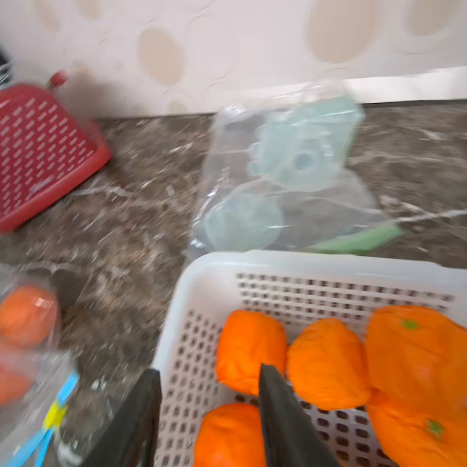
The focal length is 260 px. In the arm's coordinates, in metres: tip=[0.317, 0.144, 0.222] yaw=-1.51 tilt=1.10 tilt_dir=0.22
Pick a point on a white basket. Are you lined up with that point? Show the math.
White basket: at (322, 263)
Where the gripper would land if lowered vertically: (273, 412)
Offset right in the image ≈ 0.063 m
Offset up in the image ≈ 0.091 m
Image right, in the arm's axes = (cos(yaw), sin(yaw)) = (cos(-1.51), sin(-1.51)) = (0.061, -0.998)
Image up, in the arm's axes = (-sin(yaw), cos(yaw)) = (0.998, 0.061)
Move = offset right * image right + offset up * image up = 0.063 * (0.061, -0.998) + 0.091 * (0.998, 0.061) = (0.095, -0.057) m
Target = tip + move = (0.317, 0.144) + (0.095, -0.057) = (0.412, 0.087) m
Distance to move = sqrt(0.095^2 + (-0.057)^2) = 0.111 m
Lined up (within 0.02 m)? 0.111 >= 0.02, so no
